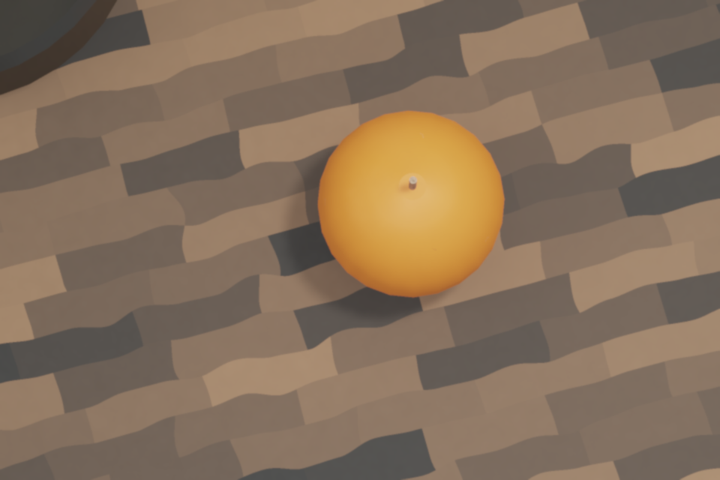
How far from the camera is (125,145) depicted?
0.86 metres

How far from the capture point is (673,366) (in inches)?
33.13

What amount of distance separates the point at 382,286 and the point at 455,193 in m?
0.04

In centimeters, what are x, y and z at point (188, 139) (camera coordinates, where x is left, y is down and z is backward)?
(6.0, -3.5, -85.6)

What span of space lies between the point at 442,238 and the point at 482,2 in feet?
0.36

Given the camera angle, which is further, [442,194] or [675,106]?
[675,106]

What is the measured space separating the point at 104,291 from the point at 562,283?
0.16 meters

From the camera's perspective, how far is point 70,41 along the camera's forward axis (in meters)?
0.84

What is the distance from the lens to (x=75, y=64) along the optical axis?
861 mm

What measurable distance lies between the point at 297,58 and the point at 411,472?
0.15 meters

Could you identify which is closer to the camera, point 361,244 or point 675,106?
point 361,244

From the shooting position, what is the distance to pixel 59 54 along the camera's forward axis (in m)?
0.84

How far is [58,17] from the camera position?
2.716 feet

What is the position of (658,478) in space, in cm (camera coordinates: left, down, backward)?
(-10.2, 8.1, -83.5)

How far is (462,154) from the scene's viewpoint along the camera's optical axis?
80.2 cm

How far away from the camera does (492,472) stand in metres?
0.83

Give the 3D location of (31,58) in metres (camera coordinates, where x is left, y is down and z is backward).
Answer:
(0.111, -0.062, -0.830)

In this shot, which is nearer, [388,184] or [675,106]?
[388,184]

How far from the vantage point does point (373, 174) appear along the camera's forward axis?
797 millimetres

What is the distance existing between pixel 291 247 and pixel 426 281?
64 mm

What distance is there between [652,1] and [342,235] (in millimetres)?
149
